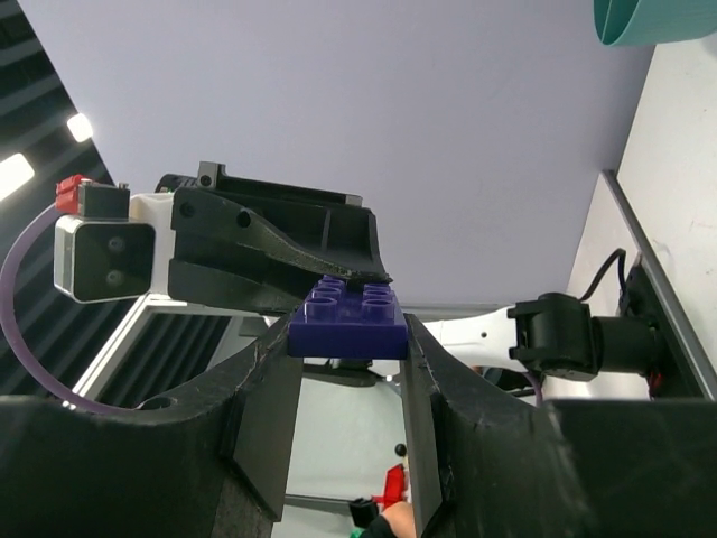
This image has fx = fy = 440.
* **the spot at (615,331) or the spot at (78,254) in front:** spot at (78,254)
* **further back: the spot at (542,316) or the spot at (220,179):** spot at (542,316)
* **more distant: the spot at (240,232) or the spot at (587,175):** spot at (587,175)
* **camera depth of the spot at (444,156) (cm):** 69.4
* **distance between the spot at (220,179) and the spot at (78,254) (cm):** 7.7
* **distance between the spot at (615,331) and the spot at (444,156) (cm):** 36.2
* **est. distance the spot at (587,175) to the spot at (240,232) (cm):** 63.1
